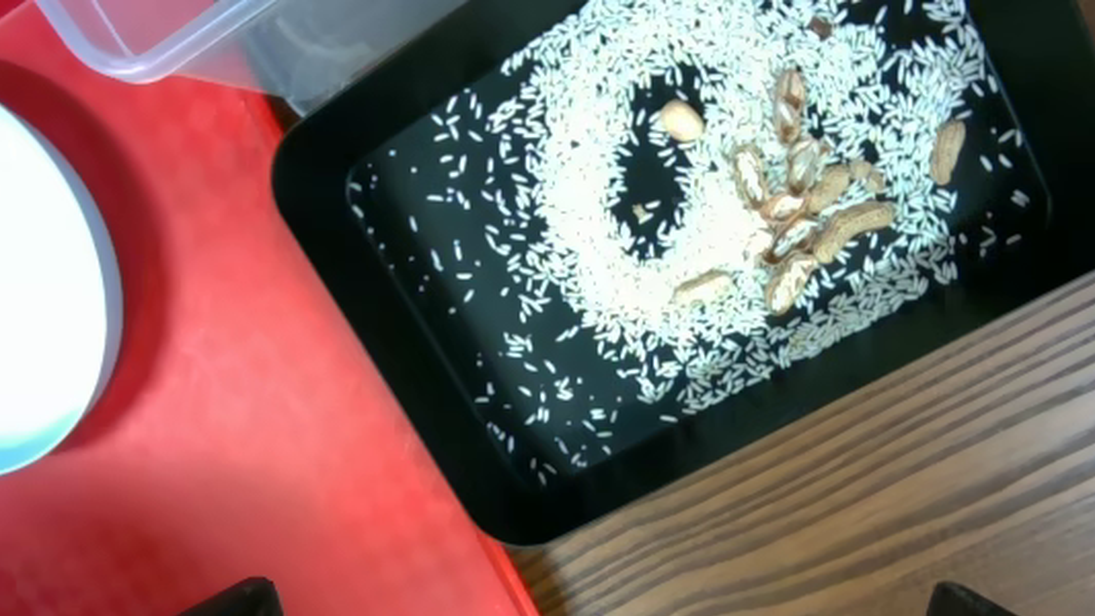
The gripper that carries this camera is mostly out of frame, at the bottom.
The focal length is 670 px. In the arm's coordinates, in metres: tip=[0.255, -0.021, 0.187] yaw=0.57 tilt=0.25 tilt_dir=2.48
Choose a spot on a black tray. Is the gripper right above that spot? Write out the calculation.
Black tray: pixel (1085, 177)
Where the gripper would land: (643, 364)
Error right in the image ≈ 0.160 m
Error up in the image ≈ 0.076 m
Image right, in the arm's axes = (cos(yaw), sin(yaw)) = (cos(0.57), sin(0.57)) = (0.842, 0.540)
Image up, in the arm's axes = (-sin(yaw), cos(yaw)) = (-0.540, 0.842)
Move = error right × image right + error up × image up = 0.160 × (0.842, 0.540) + 0.076 × (-0.540, 0.842) = (0.094, 0.150) m
Goal = tip + move = (0.255, -0.021) + (0.094, 0.150) = (0.349, 0.129) m
Distance to move = √(0.094² + 0.150²) = 0.177 m
Lined up (within 0.02 m)? 0.177 ≥ 0.02, so no
